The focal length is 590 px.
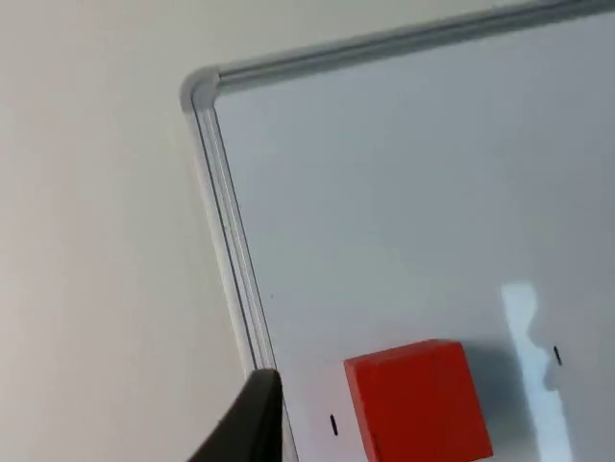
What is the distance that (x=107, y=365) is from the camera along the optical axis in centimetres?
30.8

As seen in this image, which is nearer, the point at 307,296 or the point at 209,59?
the point at 307,296

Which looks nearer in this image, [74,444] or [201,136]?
[74,444]

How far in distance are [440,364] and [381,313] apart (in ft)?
0.204

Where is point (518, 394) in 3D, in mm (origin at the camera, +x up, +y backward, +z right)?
(-81, -315, 110)

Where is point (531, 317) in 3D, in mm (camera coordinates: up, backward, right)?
(-41, -324, 121)

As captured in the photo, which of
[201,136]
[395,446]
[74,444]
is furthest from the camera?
[201,136]

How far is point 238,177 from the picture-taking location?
13.11 inches

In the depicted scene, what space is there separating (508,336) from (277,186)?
151 mm

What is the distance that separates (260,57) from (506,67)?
0.149m

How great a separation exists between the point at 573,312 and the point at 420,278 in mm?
85

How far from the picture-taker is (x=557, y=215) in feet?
1.112

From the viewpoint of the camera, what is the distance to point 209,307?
318mm

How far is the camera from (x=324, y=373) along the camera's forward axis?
1.021 ft

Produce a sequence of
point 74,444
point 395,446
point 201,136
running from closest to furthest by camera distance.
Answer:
1. point 395,446
2. point 74,444
3. point 201,136

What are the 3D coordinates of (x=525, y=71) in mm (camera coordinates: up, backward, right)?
(103, -360, 130)

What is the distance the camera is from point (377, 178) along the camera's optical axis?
33.8 cm

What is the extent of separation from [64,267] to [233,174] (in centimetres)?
10.3

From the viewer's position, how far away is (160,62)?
0.352 meters

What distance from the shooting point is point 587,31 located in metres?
0.370

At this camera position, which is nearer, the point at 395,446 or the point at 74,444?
the point at 395,446

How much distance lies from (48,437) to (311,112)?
0.223 m

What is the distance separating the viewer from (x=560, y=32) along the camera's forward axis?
0.369 m
